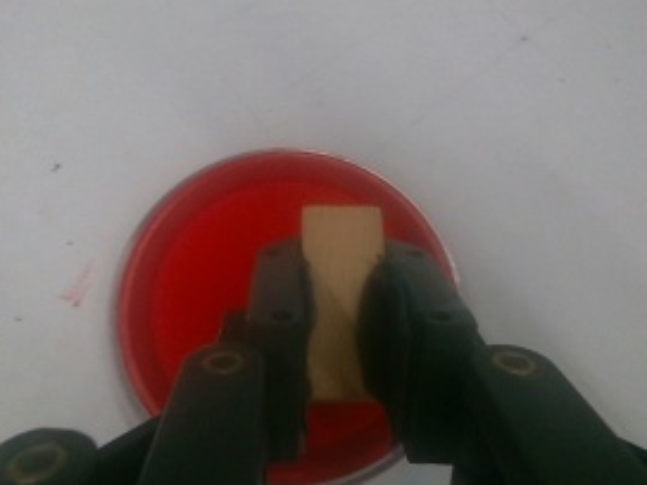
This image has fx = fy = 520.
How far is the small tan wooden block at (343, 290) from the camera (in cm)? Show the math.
Real span ≈ 3.5 cm
Endpoints: (343, 208), (343, 398)
Apparent span = 398 - 208 = 190 px
Distance = focal length * real span / apparent span = 520 * 3.5 / 190 = 9.6 cm
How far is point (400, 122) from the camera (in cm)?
14.7
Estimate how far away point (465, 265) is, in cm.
13.5
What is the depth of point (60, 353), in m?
0.125
